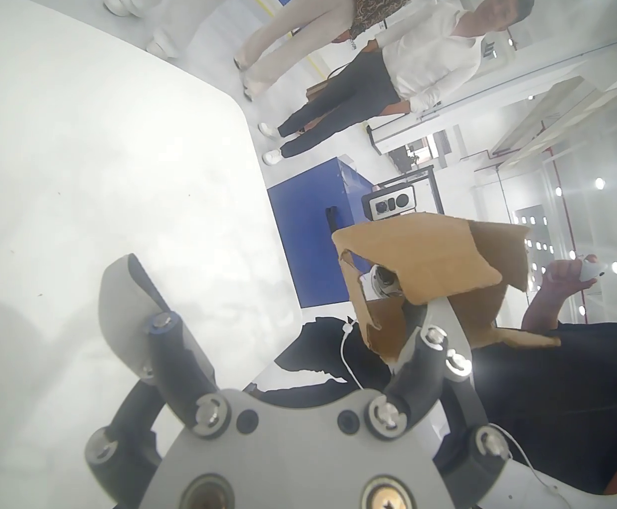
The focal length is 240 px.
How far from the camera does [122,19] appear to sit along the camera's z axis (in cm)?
106.1

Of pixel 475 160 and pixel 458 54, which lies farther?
pixel 475 160

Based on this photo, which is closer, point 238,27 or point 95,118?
point 95,118

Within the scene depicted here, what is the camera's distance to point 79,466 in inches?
7.67

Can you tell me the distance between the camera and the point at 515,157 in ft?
18.087

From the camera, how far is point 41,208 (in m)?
0.221

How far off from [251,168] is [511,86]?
5.768 m

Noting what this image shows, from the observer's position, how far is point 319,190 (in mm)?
695

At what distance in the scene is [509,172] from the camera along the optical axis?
567.8cm

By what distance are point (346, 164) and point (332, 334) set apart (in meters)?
0.607

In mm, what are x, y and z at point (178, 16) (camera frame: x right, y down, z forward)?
(-610, -1117, 1019)

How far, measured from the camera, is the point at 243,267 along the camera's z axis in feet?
1.532

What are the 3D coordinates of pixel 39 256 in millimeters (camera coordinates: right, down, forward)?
(-269, 2, 213)

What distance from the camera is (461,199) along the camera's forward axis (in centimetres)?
584.8

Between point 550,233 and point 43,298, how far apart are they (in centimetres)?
754.3

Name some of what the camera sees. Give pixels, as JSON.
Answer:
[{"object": "carton", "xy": [430, 253]}]

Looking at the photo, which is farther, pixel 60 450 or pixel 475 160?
pixel 475 160

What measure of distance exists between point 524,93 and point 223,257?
20.143ft
